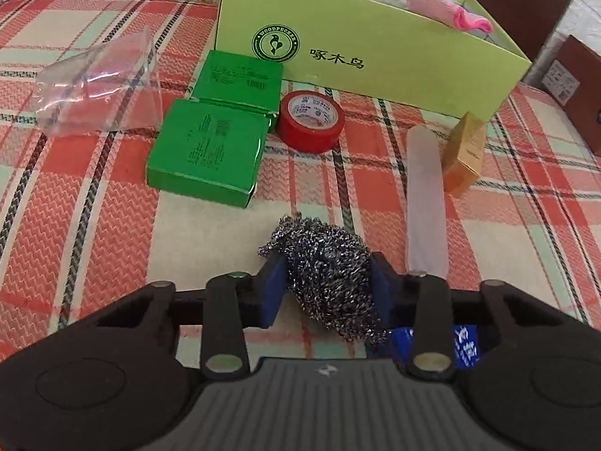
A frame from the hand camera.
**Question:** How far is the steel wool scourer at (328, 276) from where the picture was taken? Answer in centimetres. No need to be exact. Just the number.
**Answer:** 14

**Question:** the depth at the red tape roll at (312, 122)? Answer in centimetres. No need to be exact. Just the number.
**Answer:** 23

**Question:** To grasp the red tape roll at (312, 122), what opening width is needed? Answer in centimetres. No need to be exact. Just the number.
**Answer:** 4

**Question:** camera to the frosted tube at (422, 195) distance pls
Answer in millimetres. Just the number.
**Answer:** 237

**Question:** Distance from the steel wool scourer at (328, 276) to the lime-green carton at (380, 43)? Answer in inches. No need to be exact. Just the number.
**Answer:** 7

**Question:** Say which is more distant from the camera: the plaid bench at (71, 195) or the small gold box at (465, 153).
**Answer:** small gold box

